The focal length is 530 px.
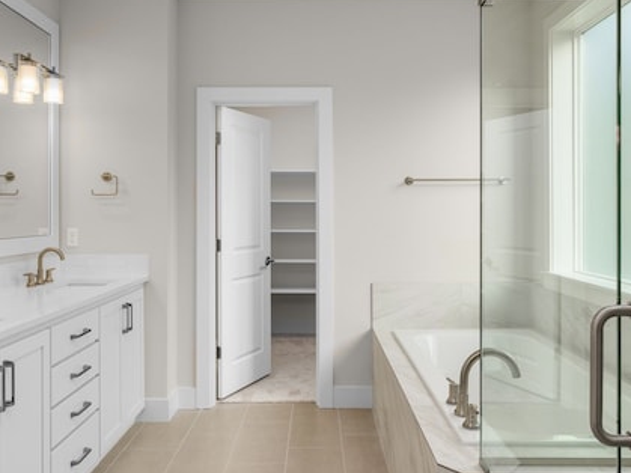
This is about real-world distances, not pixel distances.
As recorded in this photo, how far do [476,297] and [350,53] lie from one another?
1841 mm

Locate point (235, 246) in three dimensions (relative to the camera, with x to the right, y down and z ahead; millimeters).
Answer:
(-566, 66, 3813)

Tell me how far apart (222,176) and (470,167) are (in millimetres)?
1684

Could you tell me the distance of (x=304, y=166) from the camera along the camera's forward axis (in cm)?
557

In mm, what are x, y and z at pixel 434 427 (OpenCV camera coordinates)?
(423, 673, 1887)

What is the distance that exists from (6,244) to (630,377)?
9.61ft

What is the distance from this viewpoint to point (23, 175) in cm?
301

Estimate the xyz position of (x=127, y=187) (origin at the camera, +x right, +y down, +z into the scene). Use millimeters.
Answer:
(-1181, -311, 3374)

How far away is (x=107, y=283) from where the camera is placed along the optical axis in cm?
308

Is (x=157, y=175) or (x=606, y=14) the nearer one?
(x=606, y=14)

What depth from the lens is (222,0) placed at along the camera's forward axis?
11.5 feet

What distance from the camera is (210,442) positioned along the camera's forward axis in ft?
10.0

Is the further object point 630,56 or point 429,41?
point 429,41

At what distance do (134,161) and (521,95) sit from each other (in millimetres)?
2622

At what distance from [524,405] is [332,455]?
173 cm

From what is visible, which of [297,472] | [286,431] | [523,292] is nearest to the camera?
[523,292]

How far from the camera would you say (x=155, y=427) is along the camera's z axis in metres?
3.30

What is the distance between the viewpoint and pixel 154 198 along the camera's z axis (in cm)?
337

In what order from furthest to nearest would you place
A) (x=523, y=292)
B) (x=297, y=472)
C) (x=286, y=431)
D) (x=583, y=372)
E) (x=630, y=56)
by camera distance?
(x=286, y=431) > (x=297, y=472) > (x=523, y=292) > (x=583, y=372) > (x=630, y=56)

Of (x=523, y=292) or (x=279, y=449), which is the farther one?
(x=279, y=449)

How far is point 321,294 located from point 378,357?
61 cm

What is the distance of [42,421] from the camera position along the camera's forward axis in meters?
2.12

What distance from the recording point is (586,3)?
1.04 meters
